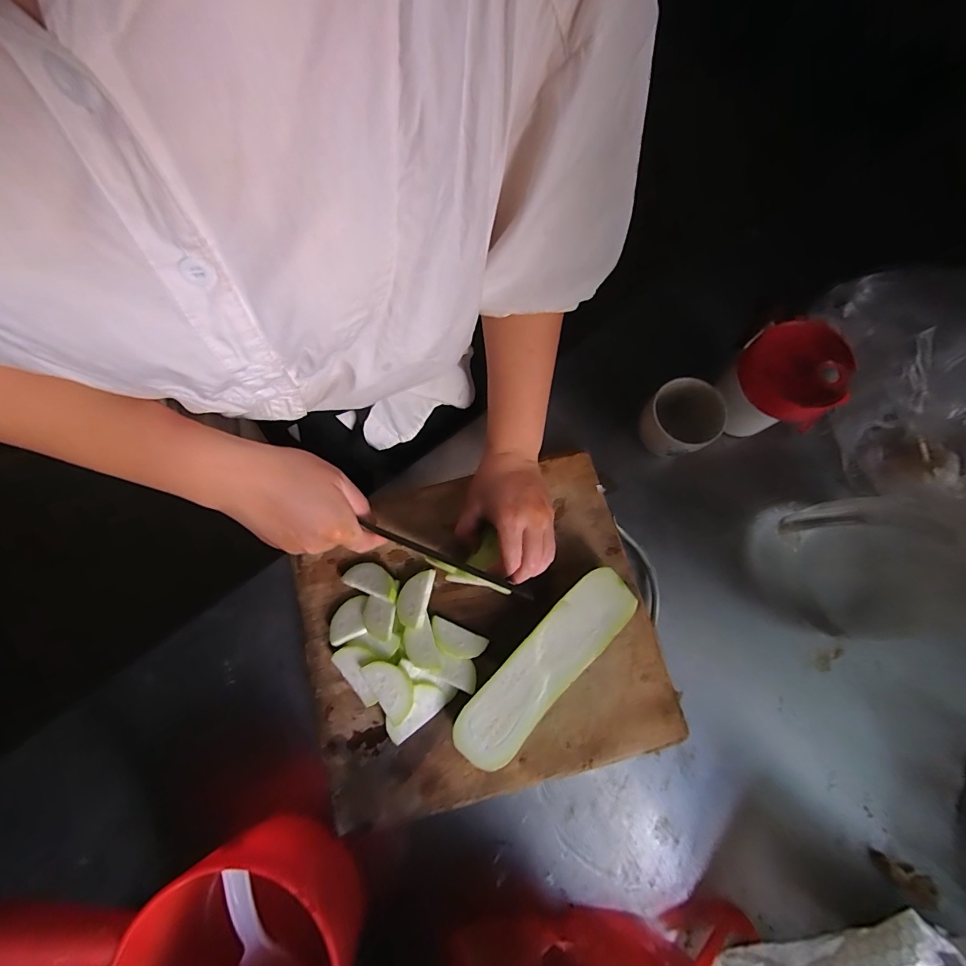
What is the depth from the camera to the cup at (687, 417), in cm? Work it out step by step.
Edge pixels: (639, 418), (725, 418)
Real span across the view ≈ 9.7 cm
Span in the image = 725 - 639 = 86 px
Focal length ≈ 420 px
Depth = focal length * real span / span in the image = 420 * 9.7 / 86 = 47.4 cm
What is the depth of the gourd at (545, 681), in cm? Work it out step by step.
Edge pixels: (619, 575), (464, 758)
Real span across the view ≈ 23.5 cm
Span in the image = sqrt((619 - 464)^2 + (758 - 575)^2) = 240 px
Depth = focal length * real span / span in the image = 420 * 23.5 / 240 = 41.1 cm
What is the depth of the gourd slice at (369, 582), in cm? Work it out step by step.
Edge pixels: (343, 574), (397, 596)
Real span across the view ≈ 6.2 cm
Span in the image = sqrt((397 - 343)^2 + (596 - 574)^2) = 58 px
Depth = focal length * real span / span in the image = 420 * 6.2 / 58 = 44.9 cm
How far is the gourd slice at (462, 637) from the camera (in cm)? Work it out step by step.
Edge pixels: (431, 621), (487, 647)
Real span across the view ≈ 6.3 cm
Span in the image = sqrt((487 - 431)^2 + (647 - 621)^2) = 62 px
Depth = focal length * real span / span in the image = 420 * 6.3 / 62 = 42.7 cm
